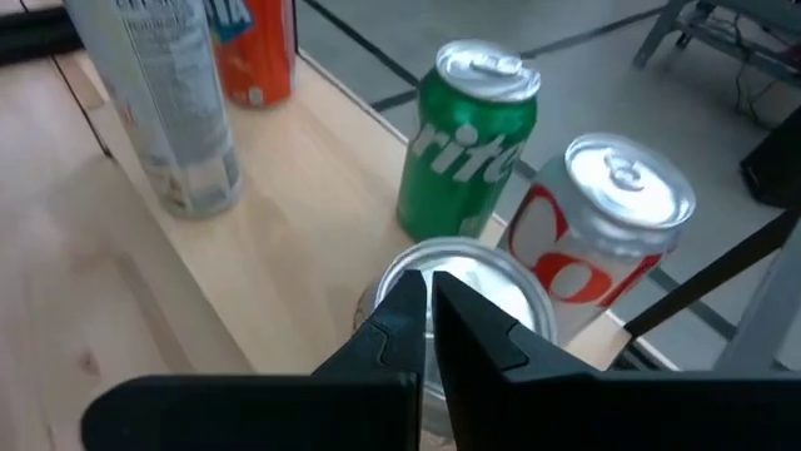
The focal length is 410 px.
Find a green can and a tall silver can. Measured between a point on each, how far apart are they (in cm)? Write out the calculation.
Green can: at (479, 87), depth ≈ 19.7 cm
Tall silver can: at (145, 39), depth ≈ 18.2 cm
Offset in the image plane ≈ 15.5 cm
Depth offset = 19.7 - 18.2 = 1.5 cm
Straight-line distance = √(offset in the image plane² + depth offset²) = √(15.5² + 1.5²) = 15.6 cm
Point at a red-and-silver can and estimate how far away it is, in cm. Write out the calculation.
Pixel: (607, 206)
Opposite edges: (543, 167), (640, 279)
Apparent size = √((640 - 543)² + (279 - 167)²) = 148 px
Physical size ≈ 6.2 cm
Distance = focal length × physical size / apparent size = 410 × 6.2 / 148 = 17.2 cm
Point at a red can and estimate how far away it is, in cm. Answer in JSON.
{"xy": [252, 23], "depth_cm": 29.8}
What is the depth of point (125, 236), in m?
0.313
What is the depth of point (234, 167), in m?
0.274
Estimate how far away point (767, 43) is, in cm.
218.5
